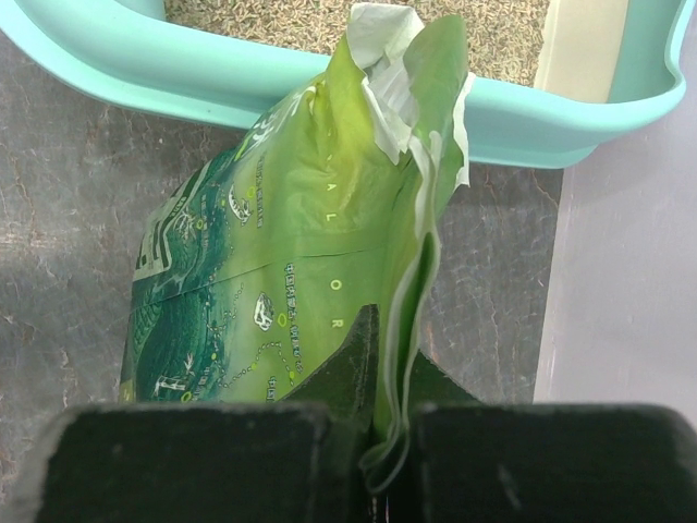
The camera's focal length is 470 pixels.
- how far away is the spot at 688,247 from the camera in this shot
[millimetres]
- Looks like 405 mm.
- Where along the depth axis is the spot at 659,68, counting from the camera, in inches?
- Approximately 13.4 in.
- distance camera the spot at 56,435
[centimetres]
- Close to 3.5 cm.
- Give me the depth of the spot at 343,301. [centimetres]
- It's roughly 15.6 cm from the lens.
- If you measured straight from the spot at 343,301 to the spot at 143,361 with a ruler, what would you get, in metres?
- Close to 0.122 m.
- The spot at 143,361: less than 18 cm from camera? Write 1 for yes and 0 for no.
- 0
